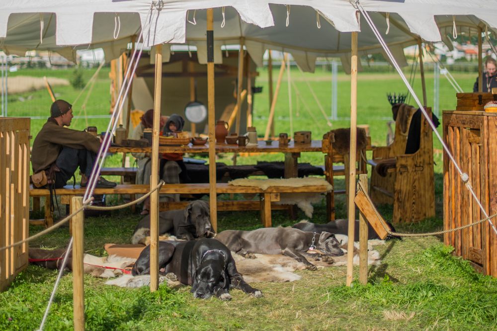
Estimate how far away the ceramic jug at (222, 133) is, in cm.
819.5
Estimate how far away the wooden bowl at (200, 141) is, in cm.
778.1
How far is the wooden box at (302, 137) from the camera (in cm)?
783.2
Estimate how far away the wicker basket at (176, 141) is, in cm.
743.0
